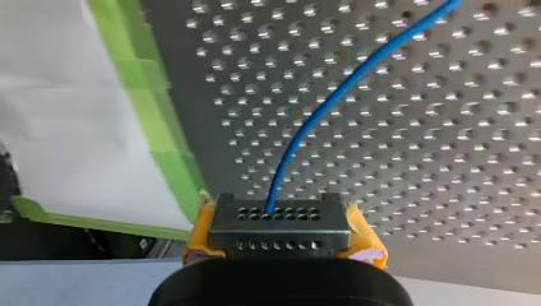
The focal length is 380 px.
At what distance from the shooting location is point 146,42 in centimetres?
27.6

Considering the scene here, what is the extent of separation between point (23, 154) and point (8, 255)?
34.9 cm

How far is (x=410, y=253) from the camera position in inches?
13.84

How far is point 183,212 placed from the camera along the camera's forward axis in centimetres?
42.3

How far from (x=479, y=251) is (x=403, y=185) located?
3.76 inches

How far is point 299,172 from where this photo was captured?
324 millimetres

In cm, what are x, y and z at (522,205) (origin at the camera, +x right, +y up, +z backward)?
(18.0, -3.0, -27.7)

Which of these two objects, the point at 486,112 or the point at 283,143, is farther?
the point at 283,143

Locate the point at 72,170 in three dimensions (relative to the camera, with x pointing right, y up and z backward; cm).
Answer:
(-22.6, -0.7, -43.6)

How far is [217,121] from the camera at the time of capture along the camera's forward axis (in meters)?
0.31

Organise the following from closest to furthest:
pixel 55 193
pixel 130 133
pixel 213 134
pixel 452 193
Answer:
1. pixel 452 193
2. pixel 213 134
3. pixel 130 133
4. pixel 55 193

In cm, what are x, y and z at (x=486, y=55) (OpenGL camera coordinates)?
(11.9, 6.0, -21.3)

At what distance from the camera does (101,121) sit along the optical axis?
35.7 centimetres

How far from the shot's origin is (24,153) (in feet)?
1.49

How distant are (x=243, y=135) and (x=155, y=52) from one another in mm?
90

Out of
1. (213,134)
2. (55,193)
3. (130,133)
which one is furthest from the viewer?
(55,193)

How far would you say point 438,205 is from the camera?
301 mm

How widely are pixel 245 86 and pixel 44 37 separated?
17.4cm

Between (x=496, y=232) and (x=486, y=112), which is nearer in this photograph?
(x=486, y=112)

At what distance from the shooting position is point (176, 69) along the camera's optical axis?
0.28m

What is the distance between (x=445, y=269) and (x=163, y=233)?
31.7cm

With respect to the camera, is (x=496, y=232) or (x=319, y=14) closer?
(x=319, y=14)

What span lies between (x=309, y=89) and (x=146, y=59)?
0.12m
